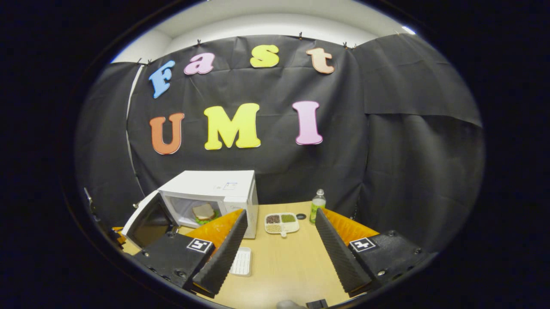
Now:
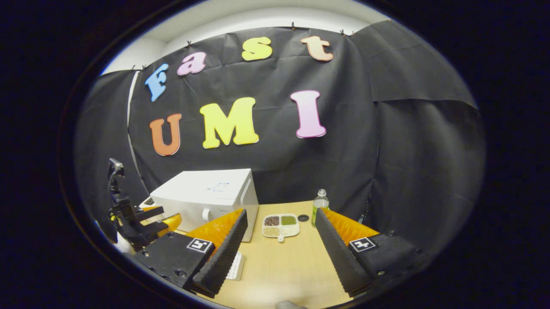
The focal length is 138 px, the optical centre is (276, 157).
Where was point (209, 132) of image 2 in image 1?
[212, 134]
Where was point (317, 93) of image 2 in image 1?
[316, 104]
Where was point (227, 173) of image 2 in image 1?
[233, 173]
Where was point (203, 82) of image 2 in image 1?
[210, 84]
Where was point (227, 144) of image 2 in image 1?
[229, 147]
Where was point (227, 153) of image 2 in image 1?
[228, 155]
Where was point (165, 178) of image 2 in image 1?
[162, 176]
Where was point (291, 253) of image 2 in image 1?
[294, 247]
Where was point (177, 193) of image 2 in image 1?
[186, 191]
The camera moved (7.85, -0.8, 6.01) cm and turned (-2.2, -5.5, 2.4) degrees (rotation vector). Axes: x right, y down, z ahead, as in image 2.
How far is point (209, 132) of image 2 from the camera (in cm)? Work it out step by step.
Match in image 1: (212, 134)
Lens distortion: too large to triangulate
Depth by eye ≈ 76.5 cm
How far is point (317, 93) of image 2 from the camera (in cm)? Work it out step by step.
Match in image 1: (316, 104)
Lens distortion: too large to triangulate
Depth by eye ≈ 68.7 cm
